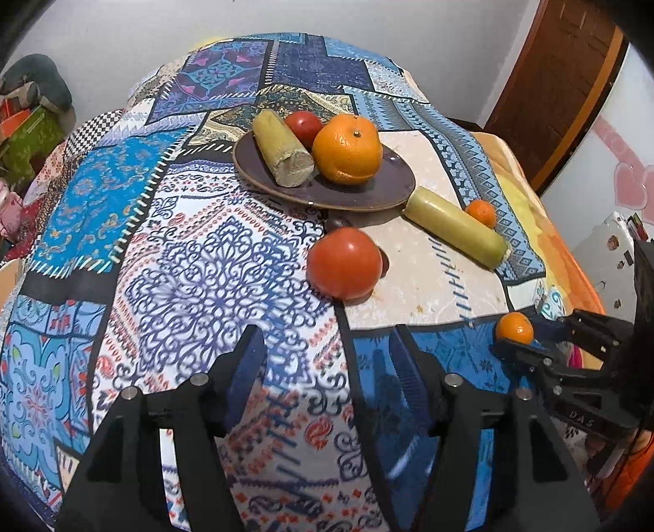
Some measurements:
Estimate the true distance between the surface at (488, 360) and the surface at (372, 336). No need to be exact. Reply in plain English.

4 inches

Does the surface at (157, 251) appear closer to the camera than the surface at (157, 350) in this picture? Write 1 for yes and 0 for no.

0

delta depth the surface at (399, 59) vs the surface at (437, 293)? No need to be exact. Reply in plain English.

By about 38 inches.

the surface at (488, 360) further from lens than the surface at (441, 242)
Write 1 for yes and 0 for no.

0

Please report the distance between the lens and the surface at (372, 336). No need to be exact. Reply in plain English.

It's 6 inches away.

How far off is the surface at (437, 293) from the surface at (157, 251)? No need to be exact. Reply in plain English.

Looks like 9 inches.

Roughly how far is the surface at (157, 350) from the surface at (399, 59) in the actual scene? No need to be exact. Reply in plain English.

I'd say 70 inches.

